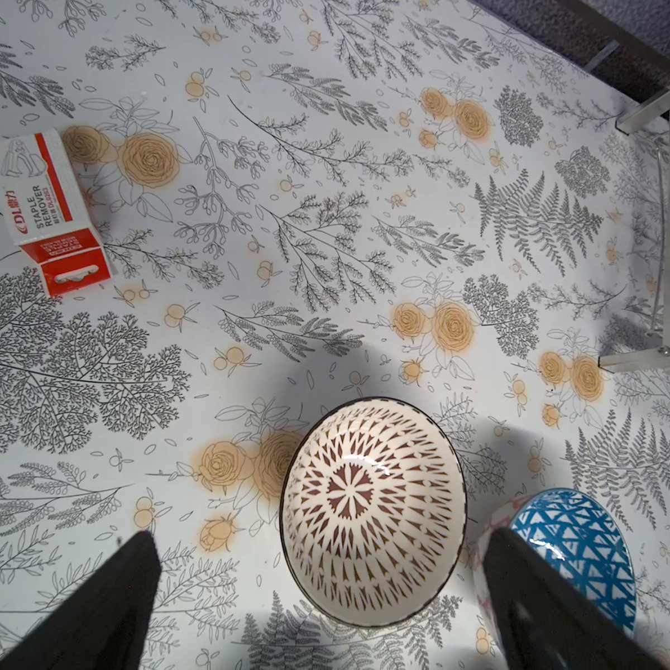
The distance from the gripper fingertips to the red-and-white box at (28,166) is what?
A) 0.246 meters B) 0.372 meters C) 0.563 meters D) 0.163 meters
A)
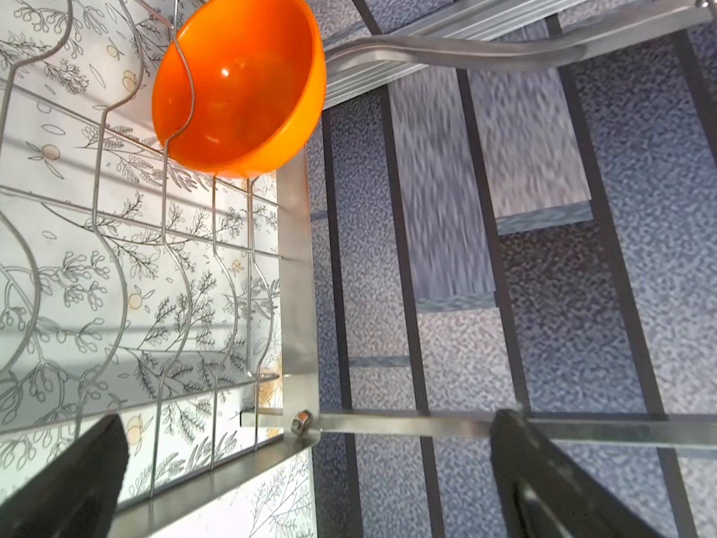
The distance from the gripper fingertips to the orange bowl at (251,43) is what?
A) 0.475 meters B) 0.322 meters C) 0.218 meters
C)
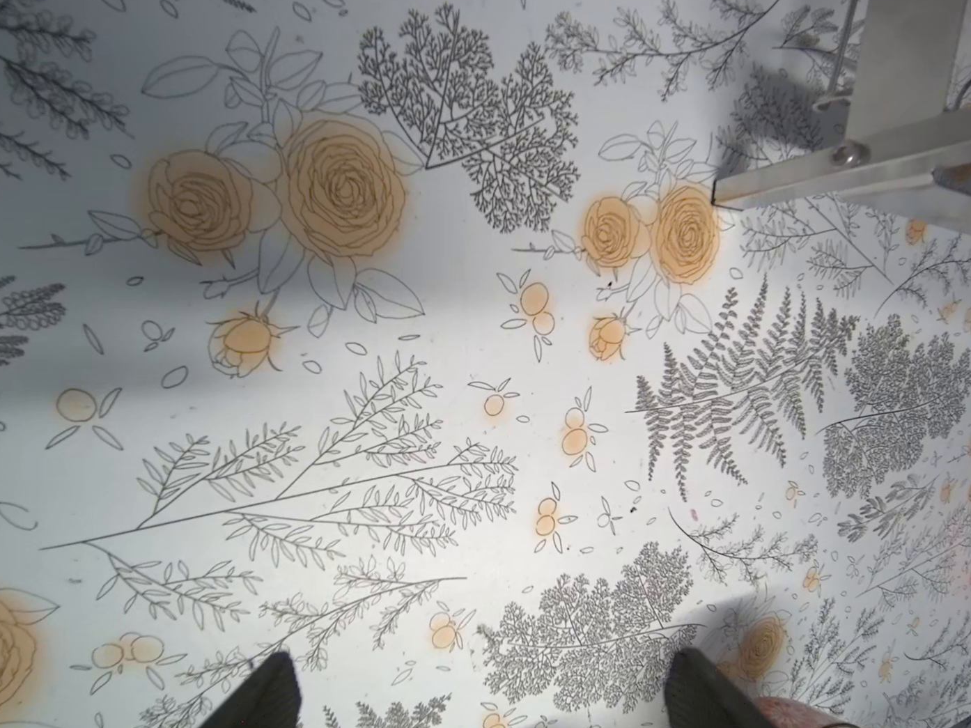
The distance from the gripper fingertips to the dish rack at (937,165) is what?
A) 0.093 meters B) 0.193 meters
B)
